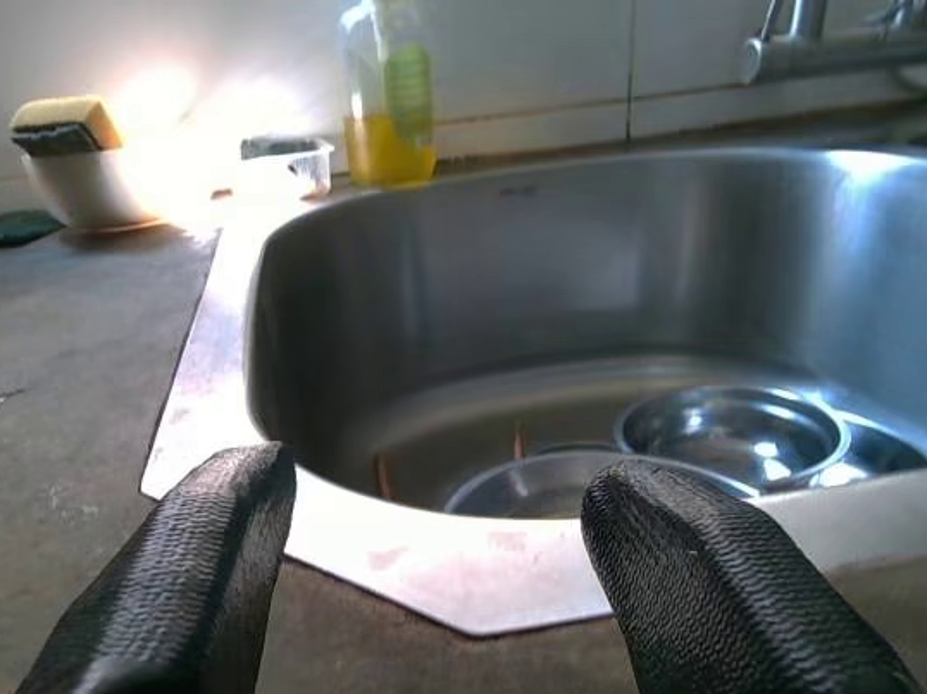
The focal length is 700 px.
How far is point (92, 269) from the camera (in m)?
0.419
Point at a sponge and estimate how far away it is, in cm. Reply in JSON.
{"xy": [54, 124], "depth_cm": 45.1}
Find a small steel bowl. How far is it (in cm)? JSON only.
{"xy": [765, 438], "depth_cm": 49.9}
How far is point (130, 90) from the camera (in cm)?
55.7
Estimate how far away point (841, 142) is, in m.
0.537
